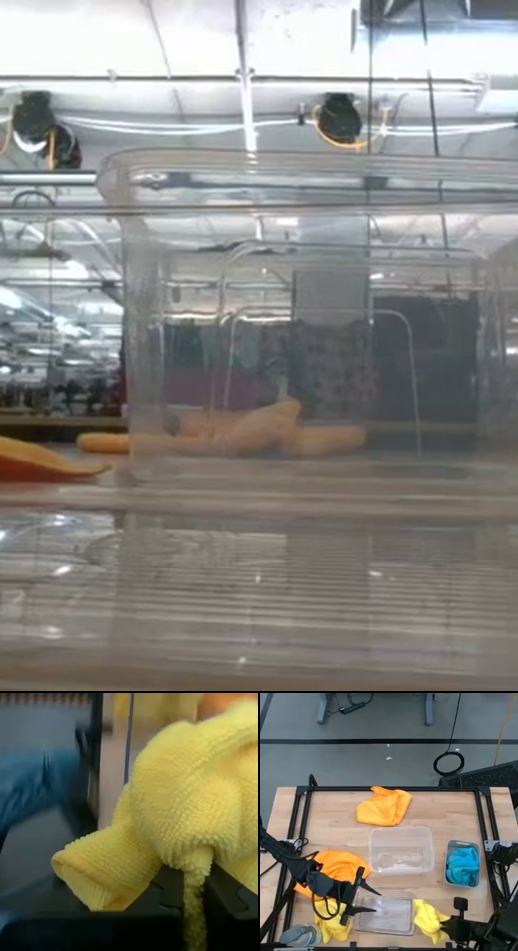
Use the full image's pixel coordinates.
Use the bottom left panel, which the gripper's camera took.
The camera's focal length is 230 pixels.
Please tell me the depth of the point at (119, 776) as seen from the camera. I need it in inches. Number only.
14.1
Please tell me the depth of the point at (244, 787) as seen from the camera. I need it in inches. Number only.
3.5
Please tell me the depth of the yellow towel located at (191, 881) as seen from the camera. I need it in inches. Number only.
3.2
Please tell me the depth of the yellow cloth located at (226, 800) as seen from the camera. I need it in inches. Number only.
3.3
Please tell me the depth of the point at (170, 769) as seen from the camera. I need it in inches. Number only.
3.5
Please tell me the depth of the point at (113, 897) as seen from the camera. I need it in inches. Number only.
4.3
